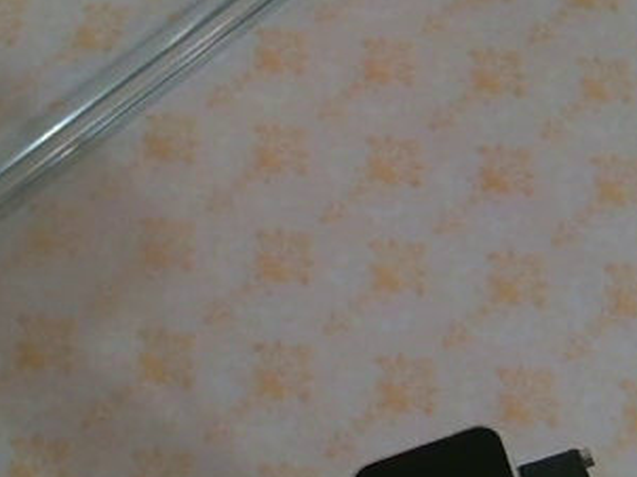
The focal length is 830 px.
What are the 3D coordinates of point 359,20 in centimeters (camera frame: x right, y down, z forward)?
(3.7, -19.3, 74.1)

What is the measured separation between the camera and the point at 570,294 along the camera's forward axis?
2.134 ft

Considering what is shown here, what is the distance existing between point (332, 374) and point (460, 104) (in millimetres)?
257

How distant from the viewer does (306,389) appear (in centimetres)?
63.4

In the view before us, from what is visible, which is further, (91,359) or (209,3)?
(209,3)

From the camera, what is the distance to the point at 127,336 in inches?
25.70

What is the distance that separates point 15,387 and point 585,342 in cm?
44.2

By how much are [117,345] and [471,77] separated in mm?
371

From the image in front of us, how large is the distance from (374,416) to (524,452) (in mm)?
116

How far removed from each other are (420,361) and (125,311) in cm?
23.5

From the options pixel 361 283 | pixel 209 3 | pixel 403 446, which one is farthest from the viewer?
pixel 209 3

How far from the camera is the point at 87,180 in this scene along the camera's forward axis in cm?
69.7

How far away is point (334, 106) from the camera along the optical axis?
0.715m

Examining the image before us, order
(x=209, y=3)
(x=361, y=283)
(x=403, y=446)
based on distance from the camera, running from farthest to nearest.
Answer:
(x=209, y=3)
(x=361, y=283)
(x=403, y=446)

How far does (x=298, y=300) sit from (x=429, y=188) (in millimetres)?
143

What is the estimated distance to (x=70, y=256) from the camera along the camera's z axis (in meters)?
0.675

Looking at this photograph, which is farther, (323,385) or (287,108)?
(287,108)

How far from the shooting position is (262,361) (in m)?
0.643

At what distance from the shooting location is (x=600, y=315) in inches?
25.32

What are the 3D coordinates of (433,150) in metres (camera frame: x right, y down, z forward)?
(0.097, -0.073, 0.698)

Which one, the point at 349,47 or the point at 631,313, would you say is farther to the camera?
the point at 349,47

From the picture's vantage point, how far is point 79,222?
68.5cm

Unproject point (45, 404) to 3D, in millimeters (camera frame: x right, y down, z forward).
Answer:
(-208, 127, 636)
